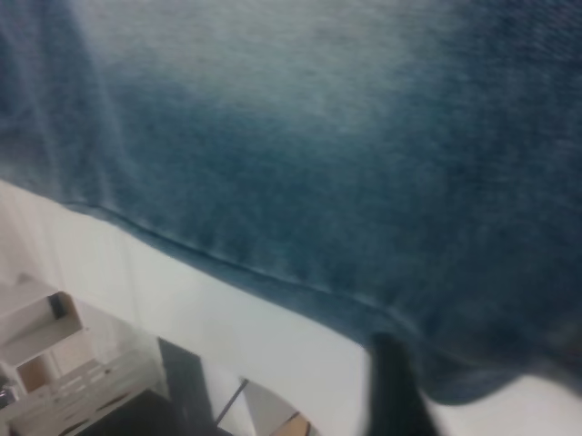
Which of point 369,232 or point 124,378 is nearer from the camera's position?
point 369,232

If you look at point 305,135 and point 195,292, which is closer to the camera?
point 305,135

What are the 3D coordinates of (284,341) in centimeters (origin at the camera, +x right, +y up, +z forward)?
(-0.1, -5.3, 24.6)

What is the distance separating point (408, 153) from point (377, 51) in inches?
1.25

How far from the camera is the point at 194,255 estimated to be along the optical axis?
264 millimetres

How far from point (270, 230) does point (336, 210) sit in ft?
0.121

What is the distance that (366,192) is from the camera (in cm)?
18.6

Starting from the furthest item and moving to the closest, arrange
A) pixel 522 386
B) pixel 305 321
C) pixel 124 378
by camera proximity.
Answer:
pixel 124 378 → pixel 305 321 → pixel 522 386

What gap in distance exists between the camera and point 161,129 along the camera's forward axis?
252mm

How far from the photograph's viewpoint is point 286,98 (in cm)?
19.5

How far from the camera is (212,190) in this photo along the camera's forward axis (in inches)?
9.57

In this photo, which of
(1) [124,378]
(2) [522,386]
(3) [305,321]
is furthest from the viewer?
(1) [124,378]

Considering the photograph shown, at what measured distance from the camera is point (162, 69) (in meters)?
0.235

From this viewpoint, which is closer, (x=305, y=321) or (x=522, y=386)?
(x=522, y=386)

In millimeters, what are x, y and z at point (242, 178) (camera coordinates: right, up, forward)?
(-18, 18, 228)

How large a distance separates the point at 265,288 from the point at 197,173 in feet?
0.196

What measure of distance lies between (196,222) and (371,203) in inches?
3.86

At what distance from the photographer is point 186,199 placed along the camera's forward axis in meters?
0.256

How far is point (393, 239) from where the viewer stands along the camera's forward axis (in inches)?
7.28

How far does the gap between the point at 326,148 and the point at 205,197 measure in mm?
76

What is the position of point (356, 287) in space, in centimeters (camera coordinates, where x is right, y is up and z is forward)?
(2.5, -2.3, 19.8)

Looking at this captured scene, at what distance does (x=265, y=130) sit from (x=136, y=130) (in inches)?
3.34

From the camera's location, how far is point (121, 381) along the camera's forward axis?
1756 millimetres
